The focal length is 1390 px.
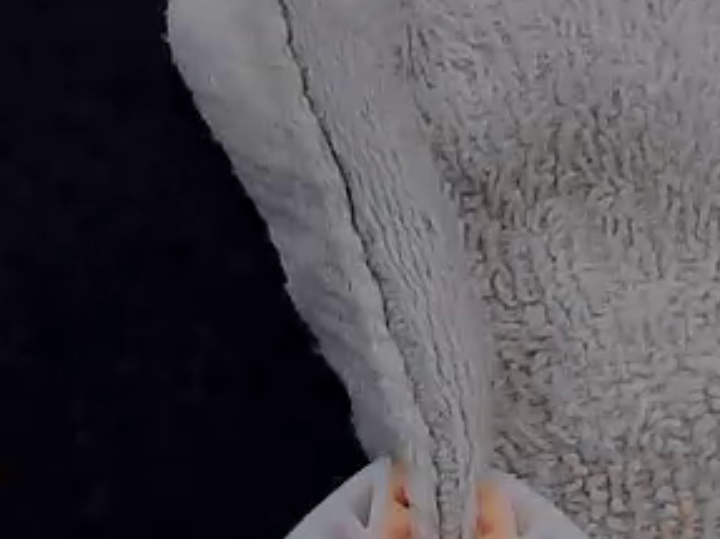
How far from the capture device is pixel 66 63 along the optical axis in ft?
0.426

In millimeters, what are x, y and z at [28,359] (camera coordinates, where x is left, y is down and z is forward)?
(29, 8, 119)

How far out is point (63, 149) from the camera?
0.415 ft

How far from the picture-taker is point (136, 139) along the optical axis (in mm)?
127

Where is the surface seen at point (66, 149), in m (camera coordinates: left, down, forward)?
(0.028, -0.011, 0.127)

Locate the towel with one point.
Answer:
(671,141)

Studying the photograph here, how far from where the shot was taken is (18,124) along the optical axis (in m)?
0.127

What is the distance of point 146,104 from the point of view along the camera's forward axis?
128mm

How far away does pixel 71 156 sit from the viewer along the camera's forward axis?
0.126 m

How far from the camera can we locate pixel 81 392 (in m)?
0.118

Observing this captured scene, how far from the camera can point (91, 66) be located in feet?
0.426
